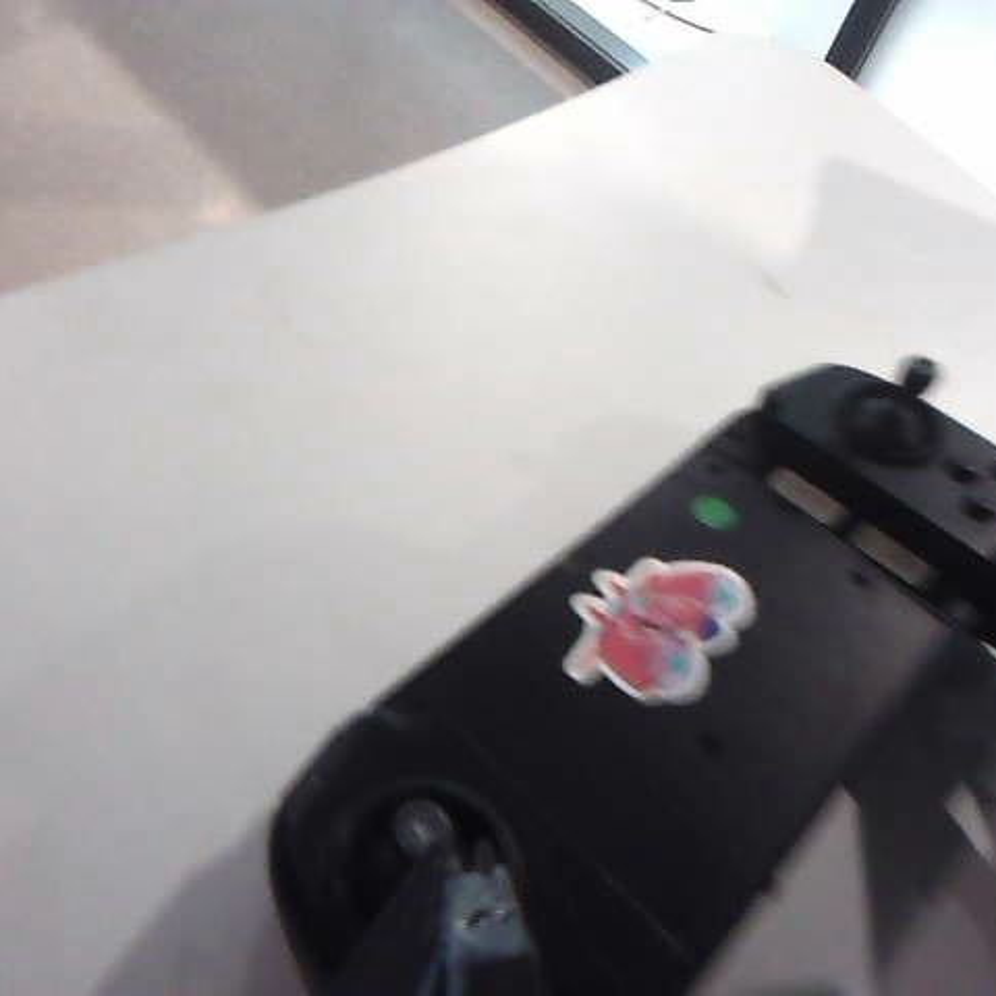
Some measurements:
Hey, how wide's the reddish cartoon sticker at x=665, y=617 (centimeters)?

3.8

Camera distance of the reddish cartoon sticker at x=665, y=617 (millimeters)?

224

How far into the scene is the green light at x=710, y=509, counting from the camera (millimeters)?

248

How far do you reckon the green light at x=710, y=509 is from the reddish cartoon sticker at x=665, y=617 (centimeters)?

3.8

